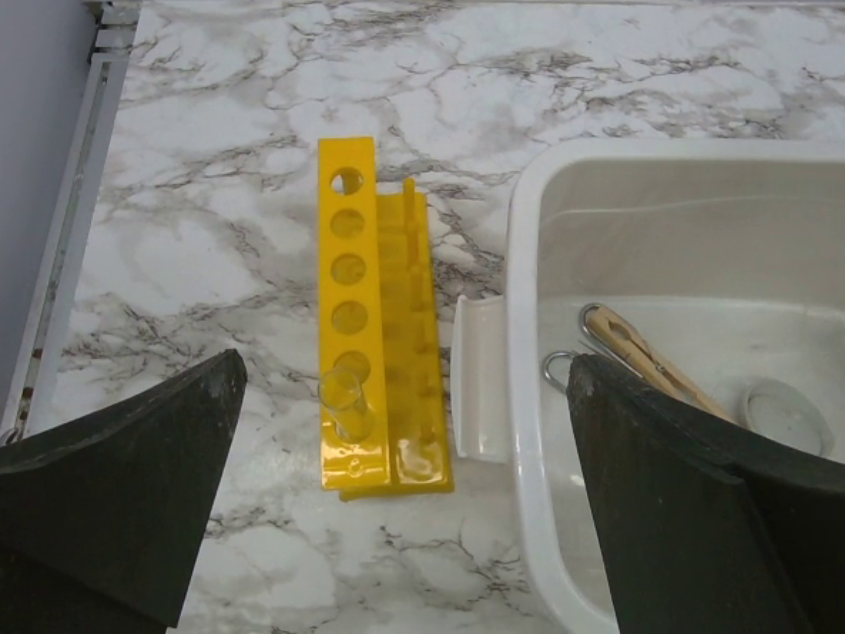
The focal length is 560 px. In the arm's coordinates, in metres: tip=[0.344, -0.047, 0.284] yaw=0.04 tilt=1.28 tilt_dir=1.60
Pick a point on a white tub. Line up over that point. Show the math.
White tub: at (733, 248)
Spot straight below the gripper: (410, 471)
Gap right in the image ≈ 0.211 m
Gap up in the image ≈ 0.132 m
Image right, in the arm's axes = (cos(yaw), sin(yaw)) = (cos(0.04), sin(0.04)) = (0.999, 0.040)
Image up, in the arm's axes = (-sin(yaw), cos(yaw)) = (-0.040, 0.999)
Move = gap right × image right + gap up × image up = 0.211 × (0.999, 0.040) + 0.132 × (-0.040, 0.999) = (0.206, 0.140) m
Target = tip + move = (0.344, -0.047) + (0.206, 0.140) = (0.550, 0.093) m
Distance to move = √(0.206² + 0.140²) = 0.249 m
Already lined up (within 0.02 m)? 0.249 ≥ 0.02, so no
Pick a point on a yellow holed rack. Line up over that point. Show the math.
Yellow holed rack: at (385, 448)
Spot straight below the gripper: (410, 471)
Gap right in the image ≈ -0.014 m
Gap up in the image ≈ 0.005 m
Image right, in the arm's axes = (cos(yaw), sin(yaw)) = (cos(0.04), sin(0.04)) = (0.999, 0.040)
Image up, in the arm's axes = (-sin(yaw), cos(yaw)) = (-0.040, 0.999)
Move = gap right × image right + gap up × image up = -0.014 × (0.999, 0.040) + 0.005 × (-0.040, 0.999) = (-0.014, 0.004) m
Target = tip + move = (0.344, -0.047) + (-0.014, 0.004) = (0.330, -0.043) m
Distance to move = √((-0.014)² + 0.004²) = 0.015 m
Already lined up (within 0.02 m)? 0.015 < 0.02, so yes
